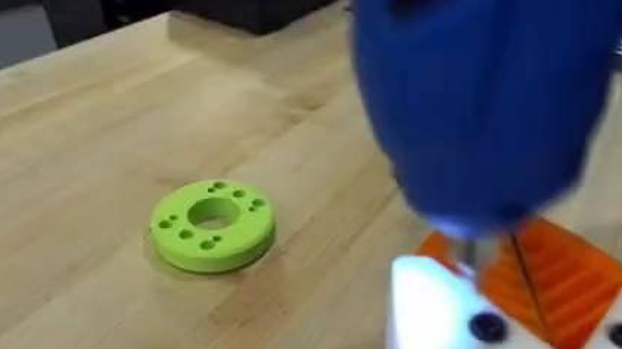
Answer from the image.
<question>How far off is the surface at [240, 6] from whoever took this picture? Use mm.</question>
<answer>Its depth is about 729 millimeters.</answer>
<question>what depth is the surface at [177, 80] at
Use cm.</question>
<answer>62.4 centimeters.</answer>
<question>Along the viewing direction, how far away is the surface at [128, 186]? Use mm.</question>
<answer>It's roughly 464 millimeters from the lens.</answer>
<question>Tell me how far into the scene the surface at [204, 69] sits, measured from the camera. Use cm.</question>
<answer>64.8 centimeters from the camera.</answer>
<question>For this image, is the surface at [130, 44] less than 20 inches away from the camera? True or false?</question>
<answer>false</answer>
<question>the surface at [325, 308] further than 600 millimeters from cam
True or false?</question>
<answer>false</answer>
